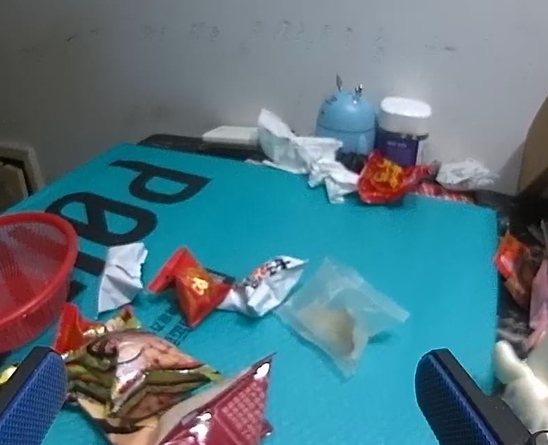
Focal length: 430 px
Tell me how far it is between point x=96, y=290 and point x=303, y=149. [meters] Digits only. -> 0.312
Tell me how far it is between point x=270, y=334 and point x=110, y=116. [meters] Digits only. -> 0.630
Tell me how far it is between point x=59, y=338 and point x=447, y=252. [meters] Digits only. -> 0.374
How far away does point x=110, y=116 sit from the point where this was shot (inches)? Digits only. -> 31.0
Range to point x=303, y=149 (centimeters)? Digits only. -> 54.8
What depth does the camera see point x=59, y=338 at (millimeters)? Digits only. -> 304
